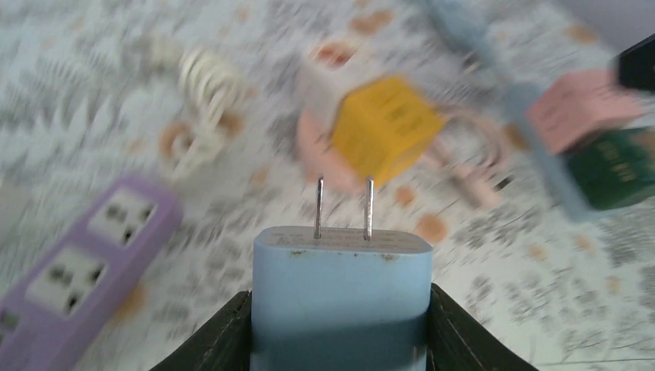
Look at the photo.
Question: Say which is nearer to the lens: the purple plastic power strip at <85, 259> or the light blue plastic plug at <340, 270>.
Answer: The light blue plastic plug

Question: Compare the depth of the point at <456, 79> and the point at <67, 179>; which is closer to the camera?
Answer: The point at <67, 179>

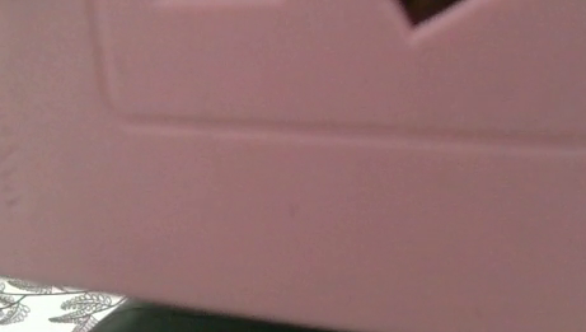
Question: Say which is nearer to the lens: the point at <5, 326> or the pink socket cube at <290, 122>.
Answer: The pink socket cube at <290, 122>

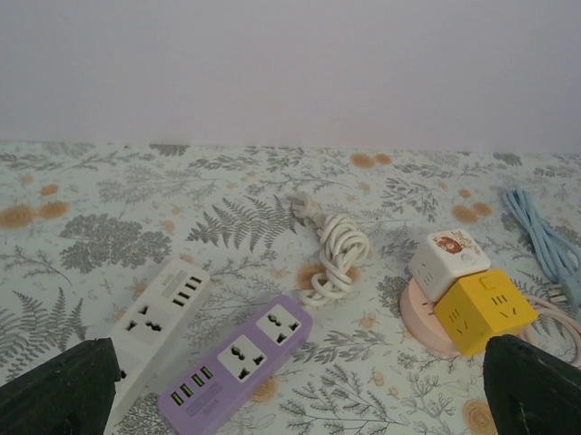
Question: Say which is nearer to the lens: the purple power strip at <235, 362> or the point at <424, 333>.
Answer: The purple power strip at <235, 362>

